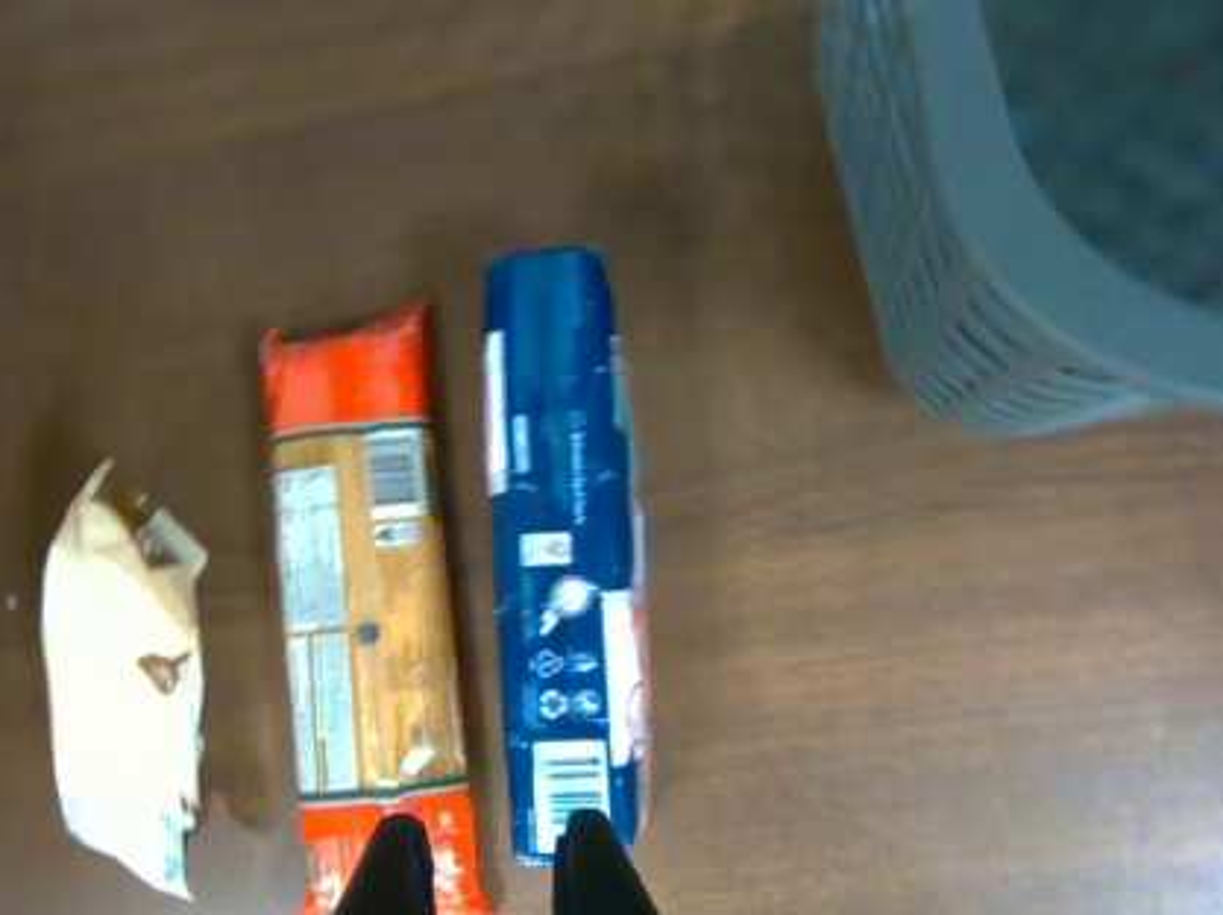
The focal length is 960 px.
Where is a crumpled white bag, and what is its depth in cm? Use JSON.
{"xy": [124, 681], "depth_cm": 46.1}
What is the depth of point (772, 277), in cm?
48.5
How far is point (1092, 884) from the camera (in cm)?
42.9
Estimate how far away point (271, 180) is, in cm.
54.1
